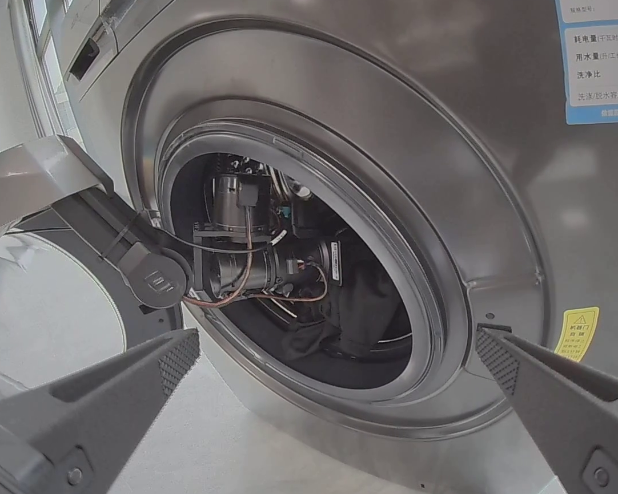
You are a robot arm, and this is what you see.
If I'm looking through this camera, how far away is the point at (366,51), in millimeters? 107mm
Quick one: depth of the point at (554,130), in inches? 3.3in
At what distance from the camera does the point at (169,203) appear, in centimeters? 30.5cm
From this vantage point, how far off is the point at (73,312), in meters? 1.289m
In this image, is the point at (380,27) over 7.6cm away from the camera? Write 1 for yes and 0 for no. 1
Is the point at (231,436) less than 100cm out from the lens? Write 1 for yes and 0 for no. 1
